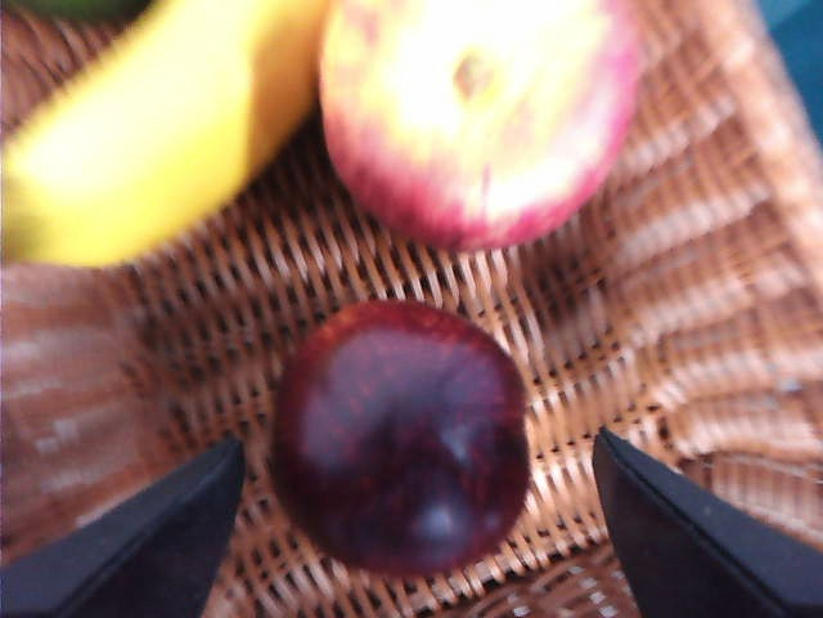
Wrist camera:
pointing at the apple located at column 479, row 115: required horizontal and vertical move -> Right: 10 millimeters / up: 66 millimeters
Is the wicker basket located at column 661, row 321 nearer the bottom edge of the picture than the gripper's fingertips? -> No
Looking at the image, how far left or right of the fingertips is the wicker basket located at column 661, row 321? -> Right: 66 millimeters
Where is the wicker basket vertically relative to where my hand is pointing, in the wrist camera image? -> Up: 10 millimeters
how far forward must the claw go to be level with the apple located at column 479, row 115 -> 17 millimeters
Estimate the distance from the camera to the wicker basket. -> 164 millimeters
